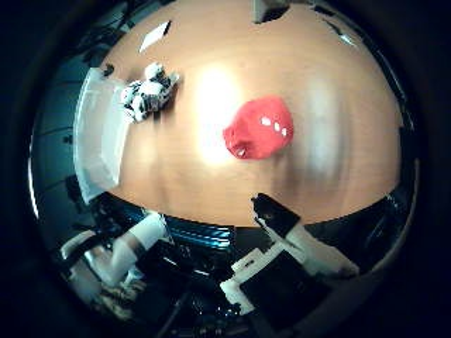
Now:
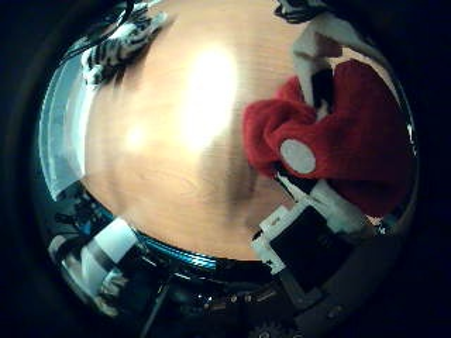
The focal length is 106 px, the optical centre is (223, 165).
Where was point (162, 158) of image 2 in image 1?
[193, 162]
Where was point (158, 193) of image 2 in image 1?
[190, 181]
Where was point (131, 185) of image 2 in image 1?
[172, 180]
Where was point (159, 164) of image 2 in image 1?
[192, 165]
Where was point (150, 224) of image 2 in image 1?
[182, 206]
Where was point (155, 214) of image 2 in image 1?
[187, 197]
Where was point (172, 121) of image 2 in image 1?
[198, 144]
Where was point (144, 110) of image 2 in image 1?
[181, 138]
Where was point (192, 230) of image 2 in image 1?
[210, 203]
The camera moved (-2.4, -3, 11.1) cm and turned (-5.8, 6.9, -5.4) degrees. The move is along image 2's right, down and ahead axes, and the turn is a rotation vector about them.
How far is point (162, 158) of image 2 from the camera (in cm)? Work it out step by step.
Match in image 1: (193, 162)
Lens distortion: too large to triangulate
Depth ≈ 10.3 cm
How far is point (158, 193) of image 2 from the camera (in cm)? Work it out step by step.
Match in image 1: (190, 181)
Lens distortion: too large to triangulate
Depth ≈ 11.8 cm
